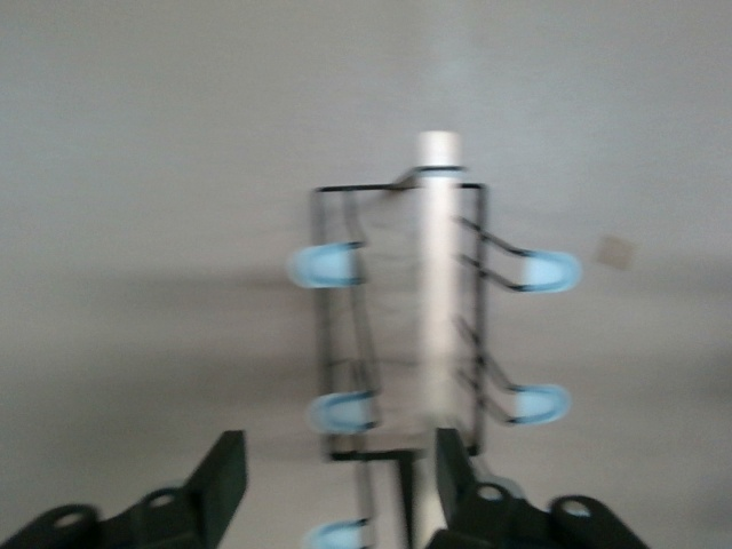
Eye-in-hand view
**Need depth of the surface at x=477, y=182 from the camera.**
approx. 0.345 meters

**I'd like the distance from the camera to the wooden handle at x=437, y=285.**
approx. 0.174 meters

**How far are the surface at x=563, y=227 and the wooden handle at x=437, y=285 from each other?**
approx. 0.223 meters

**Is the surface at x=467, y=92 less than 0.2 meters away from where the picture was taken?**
nope

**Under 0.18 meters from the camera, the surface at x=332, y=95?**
nope

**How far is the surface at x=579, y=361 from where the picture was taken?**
approx. 0.370 meters

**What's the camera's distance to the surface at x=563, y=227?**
approx. 0.352 meters

